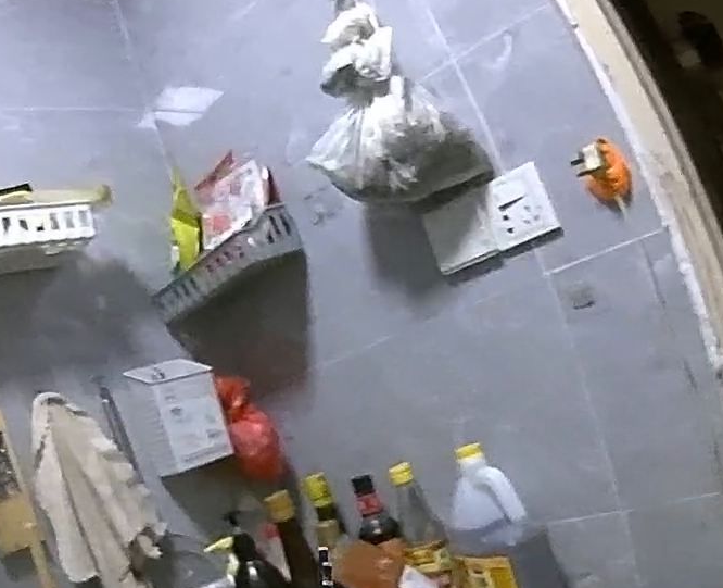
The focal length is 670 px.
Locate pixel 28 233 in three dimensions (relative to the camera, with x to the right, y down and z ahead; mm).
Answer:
(-438, -98, 816)

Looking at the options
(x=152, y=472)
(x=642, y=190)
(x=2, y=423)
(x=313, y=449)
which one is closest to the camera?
(x=642, y=190)

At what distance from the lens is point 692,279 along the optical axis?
0.68 metres

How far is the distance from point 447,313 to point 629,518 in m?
0.35

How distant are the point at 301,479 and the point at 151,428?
0.27m

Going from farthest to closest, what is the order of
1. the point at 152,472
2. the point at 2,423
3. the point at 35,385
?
1. the point at 152,472
2. the point at 35,385
3. the point at 2,423

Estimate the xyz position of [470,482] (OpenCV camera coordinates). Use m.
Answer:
(0.135, 0.225, 0.786)

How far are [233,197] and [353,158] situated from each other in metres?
0.25

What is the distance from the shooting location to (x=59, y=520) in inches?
30.30

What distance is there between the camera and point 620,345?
0.73 m

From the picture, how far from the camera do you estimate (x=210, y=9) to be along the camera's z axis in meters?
1.09

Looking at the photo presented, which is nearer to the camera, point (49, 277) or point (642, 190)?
point (642, 190)

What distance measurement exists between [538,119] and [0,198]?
0.75 meters

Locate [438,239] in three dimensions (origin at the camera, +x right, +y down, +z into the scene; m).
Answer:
(0.098, -0.071, 0.854)

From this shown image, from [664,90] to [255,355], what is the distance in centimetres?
75.0

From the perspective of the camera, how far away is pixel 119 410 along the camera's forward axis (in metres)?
0.95

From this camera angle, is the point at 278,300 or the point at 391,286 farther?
the point at 278,300

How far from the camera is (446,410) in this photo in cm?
87.9

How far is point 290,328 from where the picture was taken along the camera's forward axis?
1.04m

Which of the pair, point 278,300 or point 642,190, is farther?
point 278,300

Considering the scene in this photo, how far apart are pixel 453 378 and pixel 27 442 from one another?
1.926 feet

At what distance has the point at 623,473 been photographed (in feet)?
2.40

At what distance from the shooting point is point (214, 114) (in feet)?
3.62
